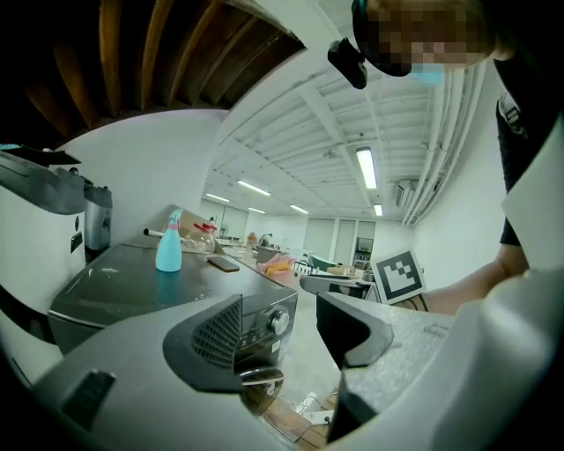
Operator: Please determine whether the surface at [272, 223] is closer to the camera than the surface at [248, 181].
Robot: nope
Operator: Between the surface at [157, 220] and the surface at [272, 223], how far is it in metres? Leave out the unit.
Robot: 4.80
Operator: How much distance separates the camera from the surface at [278, 271] in metres? Leave out the unit.
Robot: 2.78
Operator: Is the surface at [287, 154] further back in the scene than the surface at [226, 231]?
Robot: nope
Operator: What's the as-the-crow-flies distance from the surface at [278, 271] to the surface at [287, 154] in metres? Leave out the unit.
Robot: 2.51
Operator: Estimate how far from the lens the surface at [290, 136] is. Report lengths in metres. Leave out the unit.
Robot: 2.01
Operator: What is the depth value of the surface at [157, 220] in metres? Leave out the unit.
Robot: 1.12
